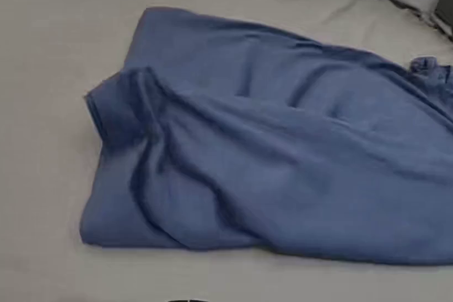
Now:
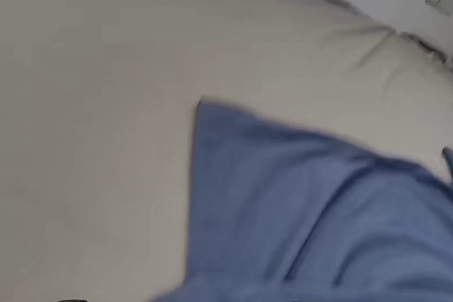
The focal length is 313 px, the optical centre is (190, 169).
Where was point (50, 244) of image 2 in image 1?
out of view
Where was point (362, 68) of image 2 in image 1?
[336, 23]
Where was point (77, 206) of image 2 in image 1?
out of view
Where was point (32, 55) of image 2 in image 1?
out of view
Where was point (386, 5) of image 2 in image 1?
out of view
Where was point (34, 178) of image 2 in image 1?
out of view
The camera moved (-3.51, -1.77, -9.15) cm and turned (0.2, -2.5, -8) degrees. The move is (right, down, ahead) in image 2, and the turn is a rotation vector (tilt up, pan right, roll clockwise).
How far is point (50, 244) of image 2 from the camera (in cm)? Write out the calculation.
Same point in image 1: out of view, so can't triangulate
Estimated depth ≈ 23.5 cm
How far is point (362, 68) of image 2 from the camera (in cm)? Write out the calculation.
Same point in image 1: (336, 23)
Lens distortion: too large to triangulate
Estimated depth ≈ 64.8 cm
